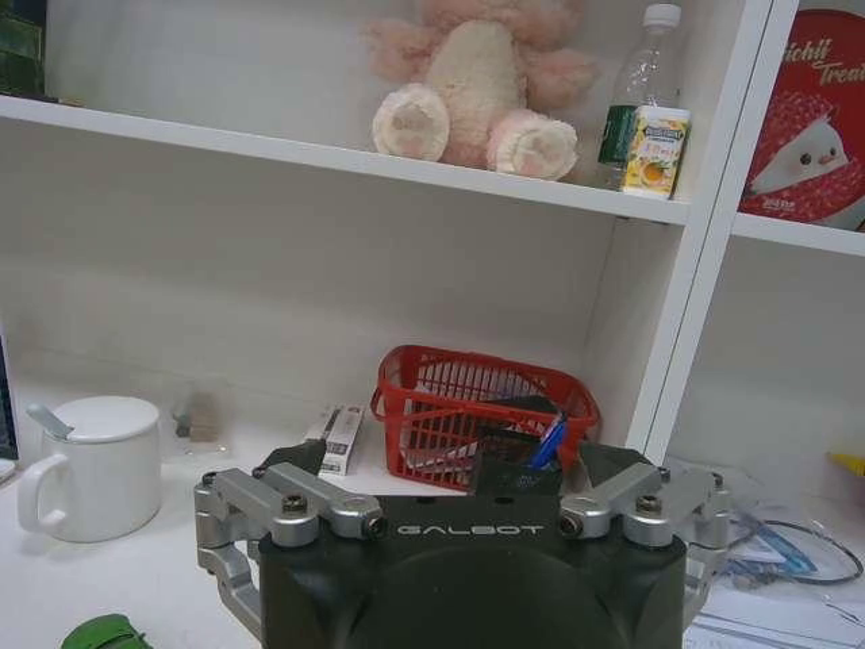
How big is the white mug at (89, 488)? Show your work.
Real size ≈ 12.1 cm
Opposite edges: (89, 398), (89, 541)
Size in the image = 541 − 398 = 143 px
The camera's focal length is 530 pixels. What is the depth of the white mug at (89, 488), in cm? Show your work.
Depth = focal length × real size / size in the image = 530 × 12.1 / 143 = 44.8 cm
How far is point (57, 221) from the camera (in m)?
0.750
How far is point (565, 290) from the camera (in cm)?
70.1
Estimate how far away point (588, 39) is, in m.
0.622
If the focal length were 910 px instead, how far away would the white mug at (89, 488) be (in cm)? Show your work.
Depth = focal length × real size / size in the image = 910 × 12.1 / 143 = 77.0 cm
